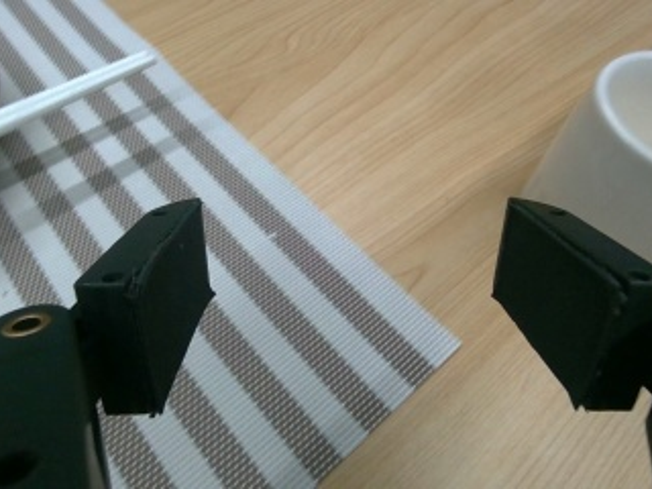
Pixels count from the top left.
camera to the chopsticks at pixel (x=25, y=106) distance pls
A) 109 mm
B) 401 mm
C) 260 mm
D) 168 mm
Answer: D
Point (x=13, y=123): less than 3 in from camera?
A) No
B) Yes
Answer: A
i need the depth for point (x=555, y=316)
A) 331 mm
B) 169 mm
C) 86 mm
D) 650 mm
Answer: C
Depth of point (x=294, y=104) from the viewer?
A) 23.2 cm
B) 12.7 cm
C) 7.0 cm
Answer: A
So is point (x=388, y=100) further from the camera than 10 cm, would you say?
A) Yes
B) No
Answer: A
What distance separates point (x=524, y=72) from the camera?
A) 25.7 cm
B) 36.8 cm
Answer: A
